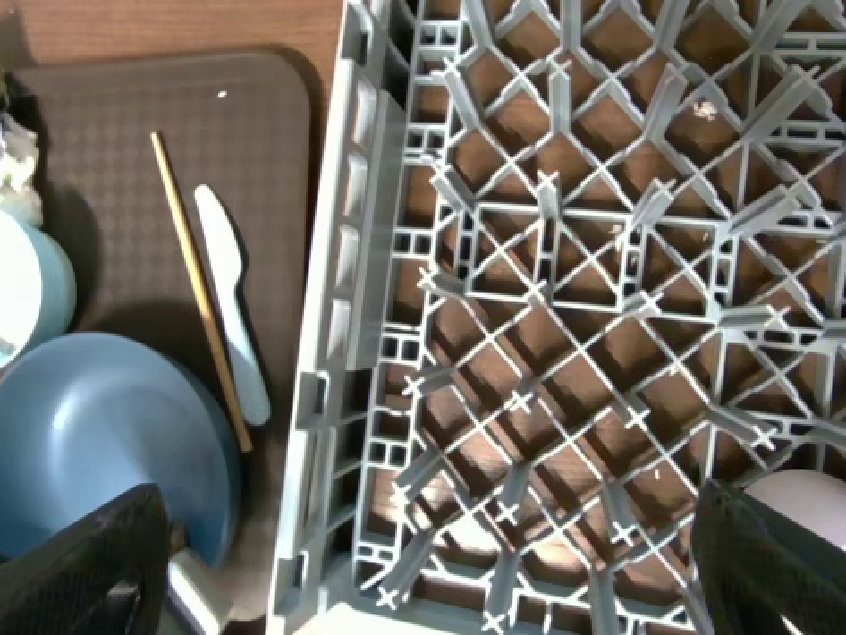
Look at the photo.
Q: Would lining up on the blue plate seen at (102,421) mean heading right?
A: No
Q: If the gripper moves 50 cm in the direction it points, is it still short of the blue plate seen at (102,421), or not?
A: No
